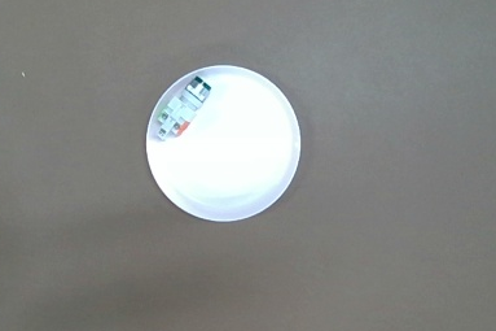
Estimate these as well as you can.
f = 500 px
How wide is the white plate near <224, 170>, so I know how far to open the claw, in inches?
About 7.2 in across.
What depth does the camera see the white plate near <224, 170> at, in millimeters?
Looks like 618 mm.
